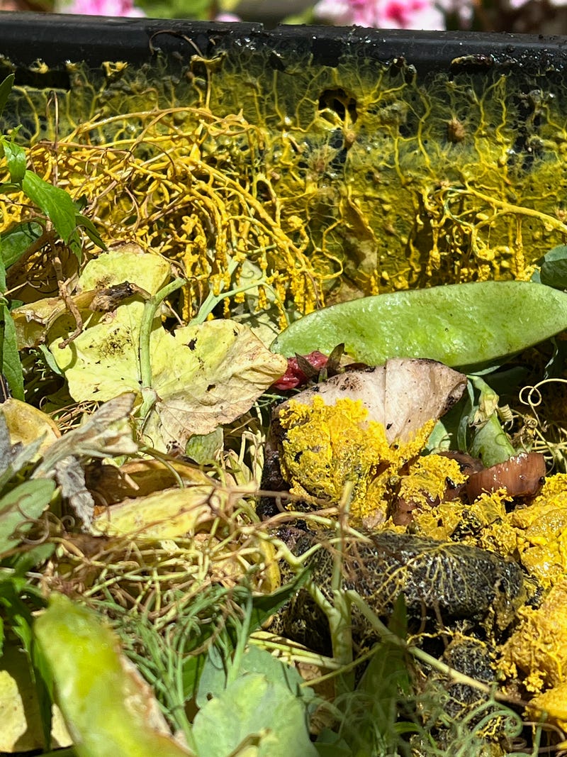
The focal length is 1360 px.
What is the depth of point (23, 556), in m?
0.293
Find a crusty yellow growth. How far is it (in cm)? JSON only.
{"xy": [341, 454], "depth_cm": 35.4}
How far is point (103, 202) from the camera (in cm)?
41.9
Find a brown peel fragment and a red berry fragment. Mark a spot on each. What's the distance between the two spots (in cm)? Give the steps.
Brown peel fragment: pixel (395, 394), depth ~ 37.1 cm
Red berry fragment: pixel (301, 370), depth ~ 38.6 cm
Offset across the image ~ 2.6 cm
Depth offset = 38.6 - 37.1 = 1.5 cm
Straight-line distance = sqrt(offset across the image**2 + depth offset**2) = sqrt(2.6**2 + 1.5**2) = 3.0 cm
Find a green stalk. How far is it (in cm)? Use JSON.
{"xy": [146, 343], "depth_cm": 37.0}
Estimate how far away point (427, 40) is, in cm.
41.1
